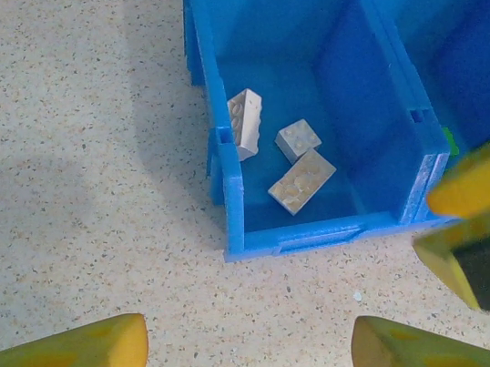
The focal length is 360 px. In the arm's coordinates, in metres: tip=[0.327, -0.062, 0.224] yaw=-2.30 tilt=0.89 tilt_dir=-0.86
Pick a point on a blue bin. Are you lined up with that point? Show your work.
Blue bin: pixel (230, 195)
Going straight down, the gripper lands at: (209, 348)
Error right in the image ~ 0.005 m
Error up in the image ~ 0.090 m
Image right, in the arm's axes = (cos(yaw), sin(yaw)) = (cos(-2.30), sin(-2.30)) = (-0.666, -0.746)
Image up, in the arm's axes = (-sin(yaw), cos(yaw)) = (0.746, -0.666)
Move = error right * image right + error up * image up = 0.005 * (-0.666, -0.746) + 0.090 * (0.746, -0.666) = (0.064, -0.064) m
Goal = tip + move = (0.327, -0.062) + (0.064, -0.064) = (0.391, -0.126) m
Distance to move = sqrt(0.064**2 + (-0.064)**2) = 0.091 m
Lined up (within 0.02 m)? 0.091 >= 0.02, so no
